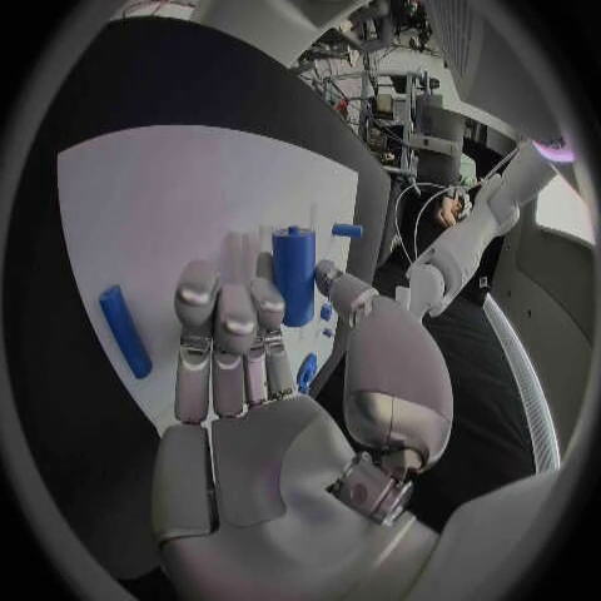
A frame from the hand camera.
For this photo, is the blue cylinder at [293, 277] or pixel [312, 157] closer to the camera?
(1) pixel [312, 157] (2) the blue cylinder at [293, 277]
(2)
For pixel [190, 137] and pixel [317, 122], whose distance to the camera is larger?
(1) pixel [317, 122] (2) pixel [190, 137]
(1)
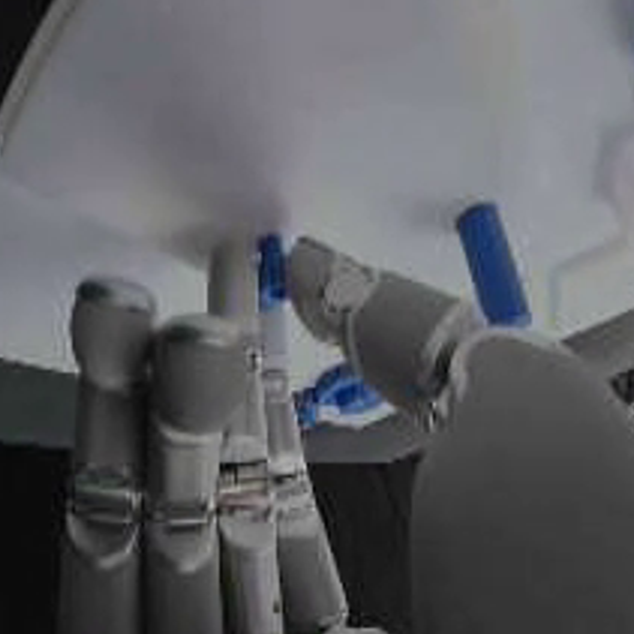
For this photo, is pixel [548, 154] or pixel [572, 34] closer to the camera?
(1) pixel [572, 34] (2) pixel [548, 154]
(1)
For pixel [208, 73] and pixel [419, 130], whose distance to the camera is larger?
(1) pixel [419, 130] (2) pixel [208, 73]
(1)
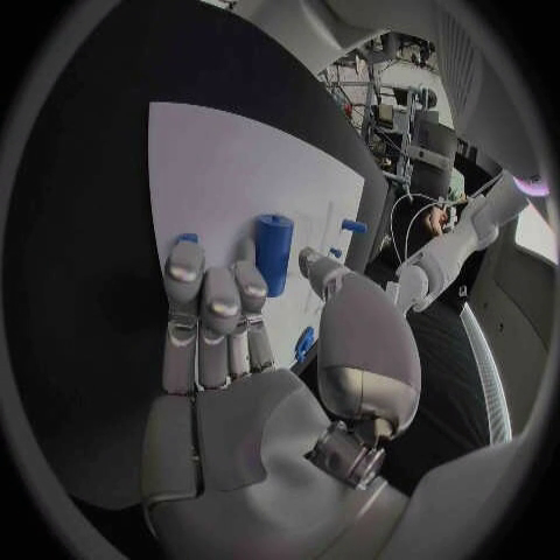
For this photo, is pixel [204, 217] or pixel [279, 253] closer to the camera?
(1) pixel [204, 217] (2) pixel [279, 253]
(1)
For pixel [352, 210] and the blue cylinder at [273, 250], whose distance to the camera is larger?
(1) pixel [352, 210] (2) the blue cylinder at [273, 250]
(1)
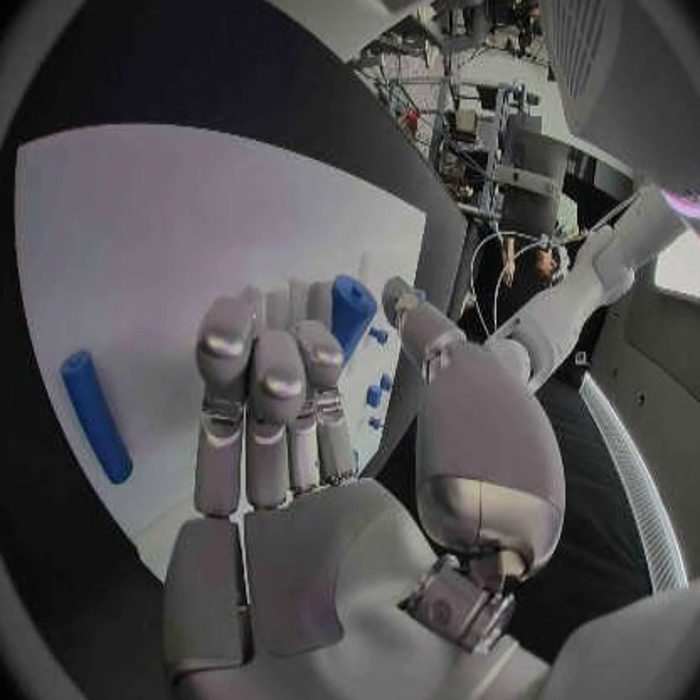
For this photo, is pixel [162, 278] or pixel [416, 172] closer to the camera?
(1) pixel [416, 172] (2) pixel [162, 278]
(2)
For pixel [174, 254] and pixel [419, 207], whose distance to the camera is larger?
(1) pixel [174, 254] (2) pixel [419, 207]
(2)
